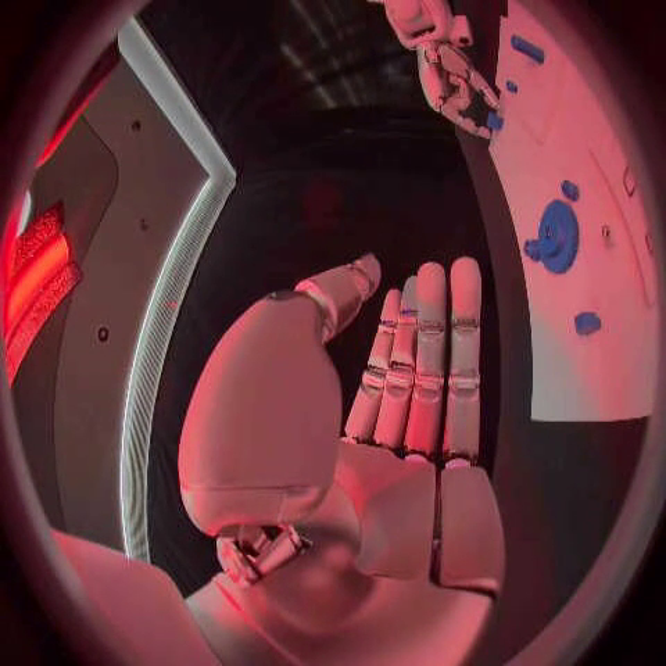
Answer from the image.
(1) checking depth order, the spot at 247,163 or the spot at 319,164 nearer the camera?
Solution: the spot at 319,164
(2) From this vantage point, how far off is the spot at 315,208?
Solution: roughly 883 mm
(3) What is the depth value of the spot at 212,304?
Solution: roughly 906 mm
